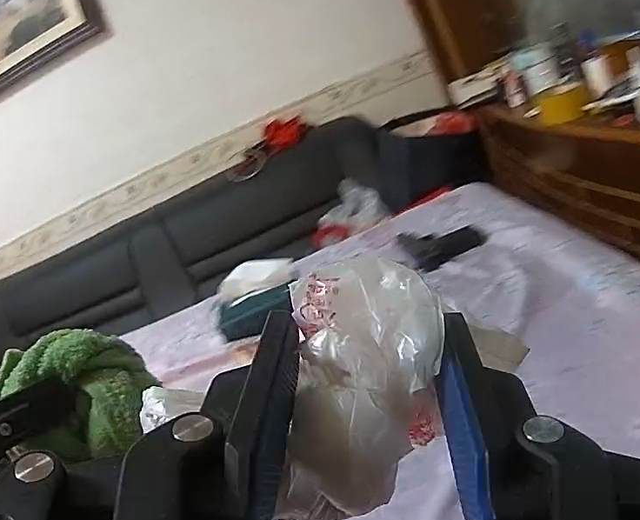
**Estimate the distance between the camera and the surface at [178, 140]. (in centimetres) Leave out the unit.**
202

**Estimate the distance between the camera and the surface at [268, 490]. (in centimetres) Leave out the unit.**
9

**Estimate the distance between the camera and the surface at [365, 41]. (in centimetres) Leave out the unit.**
194

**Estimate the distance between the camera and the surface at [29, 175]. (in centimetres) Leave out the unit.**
201

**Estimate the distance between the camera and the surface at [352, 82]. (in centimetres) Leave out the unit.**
198

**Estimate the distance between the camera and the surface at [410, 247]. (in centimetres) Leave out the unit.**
86

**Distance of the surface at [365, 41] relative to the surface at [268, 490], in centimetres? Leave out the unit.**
206

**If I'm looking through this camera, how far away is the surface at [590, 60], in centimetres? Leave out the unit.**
88

